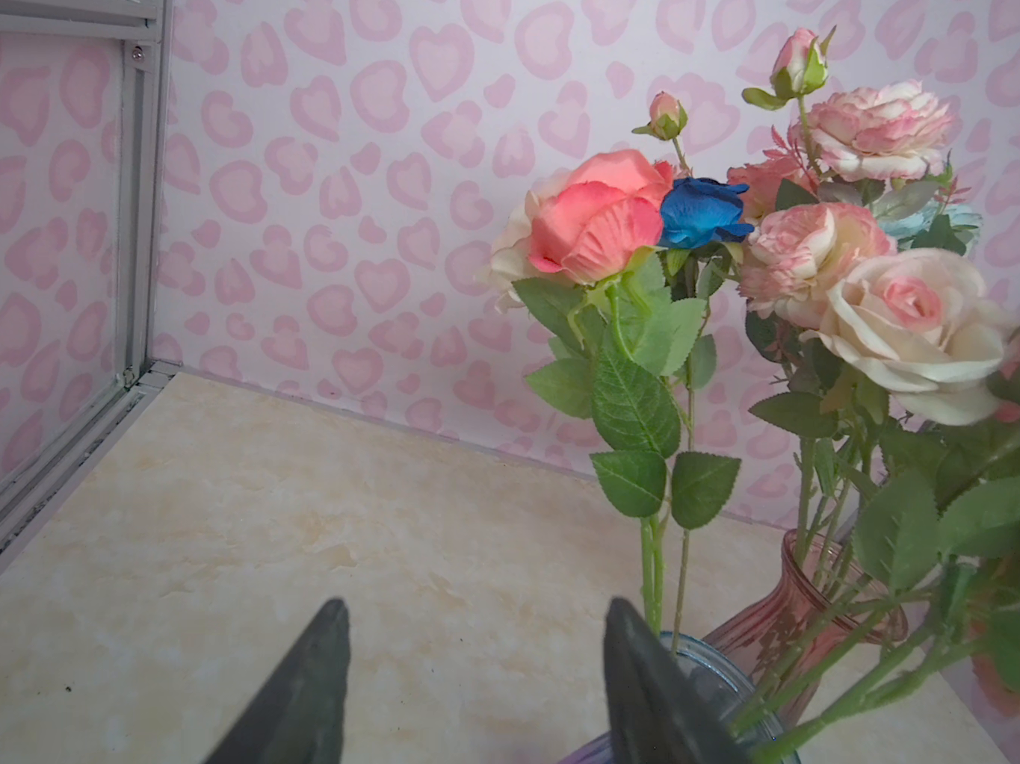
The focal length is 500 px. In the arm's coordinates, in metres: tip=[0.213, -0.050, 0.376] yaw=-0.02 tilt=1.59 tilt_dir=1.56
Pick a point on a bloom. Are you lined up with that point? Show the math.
Bloom: at (877, 130)
Spot straight below the gripper: below the picture
Error right in the picture ~ 0.169 m
Error up in the picture ~ 0.208 m
Picture right, in the arm's axes = (cos(yaw), sin(yaw)) = (cos(-0.02), sin(-0.02)) = (1.000, -0.020)
Picture up, in the arm's axes = (-sin(yaw), cos(yaw)) = (0.020, 1.000)
Move = error right * picture right + error up * picture up = 0.169 * (1.000, -0.020) + 0.208 * (0.020, 1.000) = (0.173, 0.205) m
Goal = tip + move = (0.213, -0.050) + (0.173, 0.205) = (0.386, 0.155) m
Distance to move = sqrt(0.173**2 + 0.205**2) = 0.268 m
Lined up (within 0.02 m)? 0.268 >= 0.02, so no
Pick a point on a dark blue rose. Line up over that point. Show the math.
Dark blue rose: at (698, 207)
Spot straight below the gripper: below the picture
Error right in the picture ~ 0.105 m
Error up in the picture ~ 0.213 m
Picture right, in the arm's axes = (cos(yaw), sin(yaw)) = (cos(-0.02), sin(-0.02)) = (1.000, -0.020)
Picture up, in the arm's axes = (-sin(yaw), cos(yaw)) = (0.020, 1.000)
Move = error right * picture right + error up * picture up = 0.105 * (1.000, -0.020) + 0.213 * (0.020, 1.000) = (0.109, 0.211) m
Goal = tip + move = (0.213, -0.050) + (0.109, 0.211) = (0.322, 0.161) m
Distance to move = sqrt(0.109**2 + 0.211**2) = 0.237 m
Lined up already (within 0.02 m)? 0.237 >= 0.02, so no
